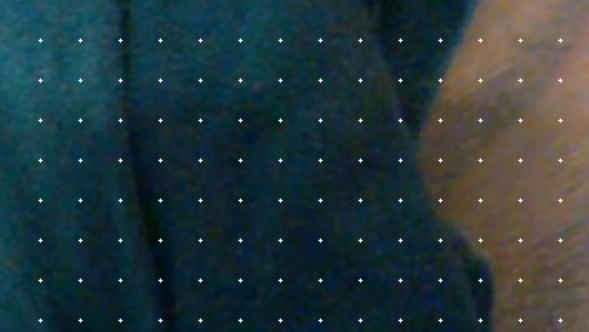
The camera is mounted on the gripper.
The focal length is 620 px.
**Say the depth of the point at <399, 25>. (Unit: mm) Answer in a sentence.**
The distance from the camera to the point at <399, 25> is 91 mm.

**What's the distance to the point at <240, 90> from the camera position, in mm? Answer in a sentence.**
Measured from the camera, the point at <240, 90> is 77 mm away.

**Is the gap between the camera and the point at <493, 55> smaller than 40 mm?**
No.

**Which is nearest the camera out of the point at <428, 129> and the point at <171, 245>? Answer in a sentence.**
Out of the point at <428, 129> and the point at <171, 245>, closest to the camera is the point at <171, 245>.

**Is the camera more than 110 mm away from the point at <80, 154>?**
No.

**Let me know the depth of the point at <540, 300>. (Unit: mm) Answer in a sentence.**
In camera coordinates, the point at <540, 300> has a depth of 93 mm.

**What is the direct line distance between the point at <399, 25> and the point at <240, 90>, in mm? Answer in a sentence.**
Between the point at <399, 25> and the point at <240, 90>, the distance is 27 mm.

